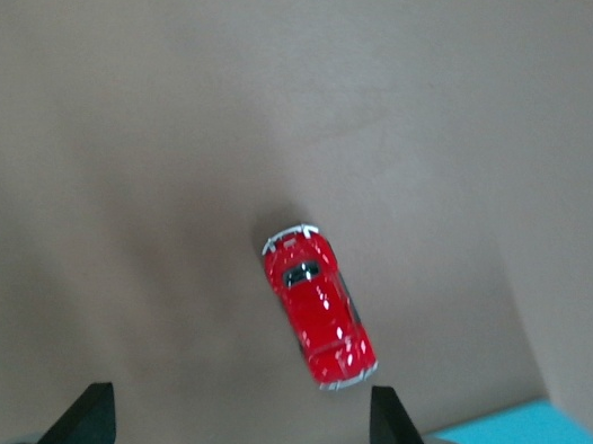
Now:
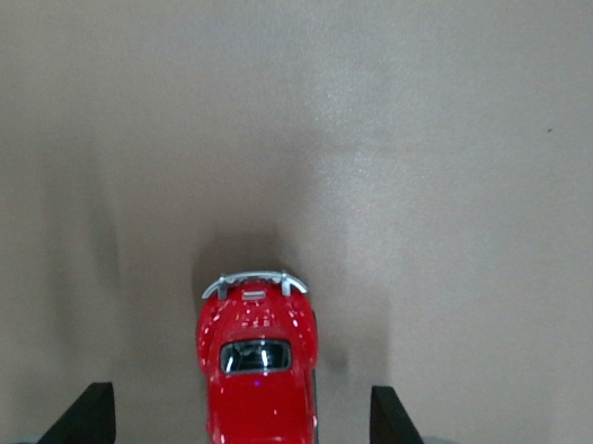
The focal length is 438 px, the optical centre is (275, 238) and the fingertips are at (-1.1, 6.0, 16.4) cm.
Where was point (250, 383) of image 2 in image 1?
[303, 289]
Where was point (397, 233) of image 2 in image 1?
[362, 181]
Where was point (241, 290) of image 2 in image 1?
[282, 242]
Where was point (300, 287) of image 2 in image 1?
[314, 230]
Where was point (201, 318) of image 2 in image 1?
[265, 266]
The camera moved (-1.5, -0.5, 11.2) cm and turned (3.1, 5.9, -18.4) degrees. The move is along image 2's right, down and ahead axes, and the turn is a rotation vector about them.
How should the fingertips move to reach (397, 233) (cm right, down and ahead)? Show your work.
Same point in image 1: (362, 181)
Lens distortion: small
Without the rotation = (362, 181) rotated by (-3.1, -5.9, 18.4) degrees = (326, 228)
Parallax in x = 326 - 397 = -71 px
Pixels from centre = 326 - 275 = 51 px
Depth = (focal length × move right - pixels from centre × move ahead) / parallax = (438 × (-1.5) - 51 × 11.2) / (-71) = (-657 - 571.2) / (-71) = -1228.2 / (-71) = 17.3 cm
Right of the camera = (x - centre x) × depth / focal length = (397 - 275) × 17.3 / 438 = 4.8 cm
Down from the camera = (y - centre y) × depth / focal length = (233 - 238) × 17.3 / 438 = -0.2 cm
From the fingertips = (right, down, depth) - fingertips = (4.8, -0.2, 17.3) - (-1.1, 6.0, 16.4) = (5.9, -6.2, 0.9) cm
Between the fingers? no
